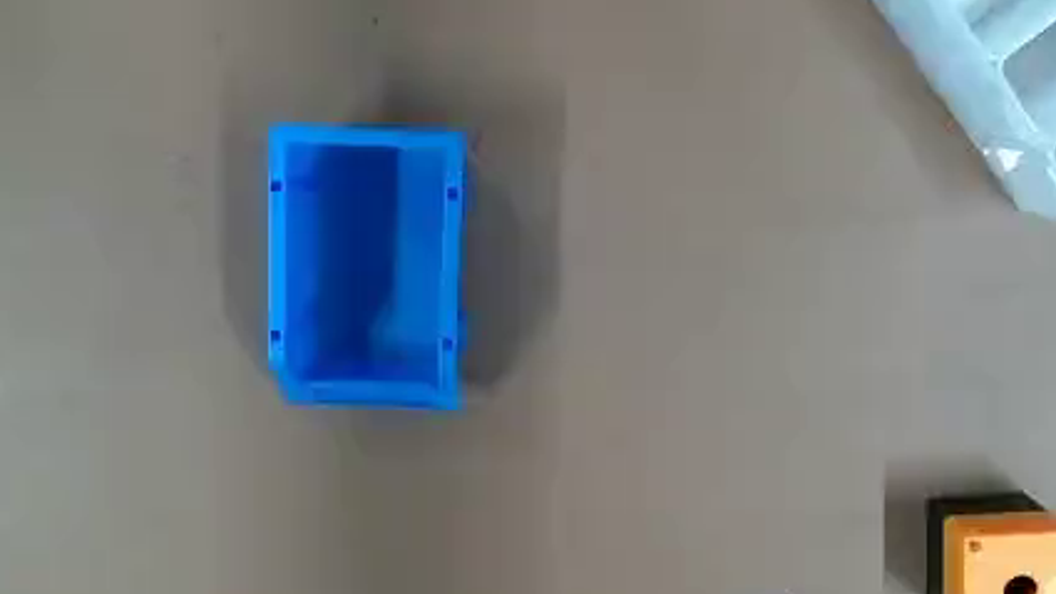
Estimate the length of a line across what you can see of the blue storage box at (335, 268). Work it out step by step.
Real size ≈ 11.2 cm
Edge pixels: (269, 268), (460, 268)
Size in pixels = 460 − 269 = 191 px
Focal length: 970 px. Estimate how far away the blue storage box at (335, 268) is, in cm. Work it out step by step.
Distance from the camera = focal length × real size ÷ size in pixels = 970 × 11.2 ÷ 191 = 56.9 cm
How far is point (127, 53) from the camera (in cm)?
62.6
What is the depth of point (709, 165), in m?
0.62
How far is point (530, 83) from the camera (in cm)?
61.9
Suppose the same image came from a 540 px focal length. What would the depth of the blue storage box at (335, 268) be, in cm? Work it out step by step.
Distance from the camera = focal length × real size ÷ size in pixels = 540 × 11.2 ÷ 191 = 31.7 cm
